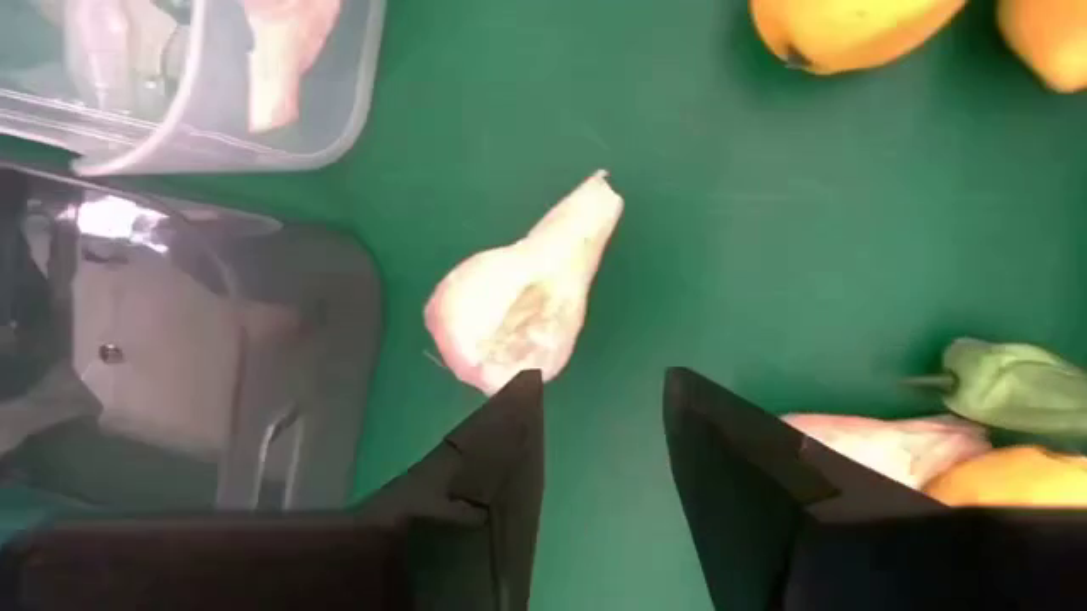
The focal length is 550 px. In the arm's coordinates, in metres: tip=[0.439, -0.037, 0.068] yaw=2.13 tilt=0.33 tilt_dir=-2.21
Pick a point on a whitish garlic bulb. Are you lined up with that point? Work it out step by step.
Whitish garlic bulb: at (517, 309)
Where the gripper would land: (600, 352)
Error right in the image ≈ -0.022 m
Error up in the image ≈ 0.016 m
Image right, in the arm's axes = (cos(yaw), sin(yaw)) = (cos(2.13), sin(2.13)) = (-0.531, 0.848)
Image up, in the arm's axes = (-sin(yaw), cos(yaw)) = (-0.848, -0.531)
Move = error right * image right + error up * image up = -0.022 * (-0.531, 0.848) + 0.016 * (-0.848, -0.531) = (-0.002, -0.027) m
Goal = tip + move = (0.439, -0.037) + (-0.002, -0.027) = (0.437, -0.064) m
Length of the move = sqrt((-0.002)^2 + (-0.027)^2) = 0.027 m
Lined up (within 0.02 m)? 0.027 >= 0.02, so no
